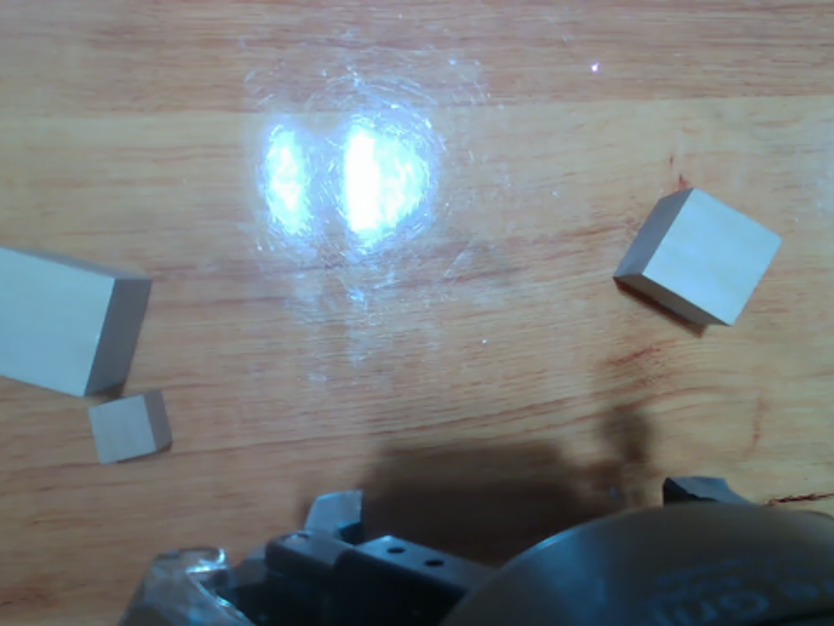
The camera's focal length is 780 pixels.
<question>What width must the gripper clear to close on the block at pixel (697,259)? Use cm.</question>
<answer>6.2 cm.</answer>
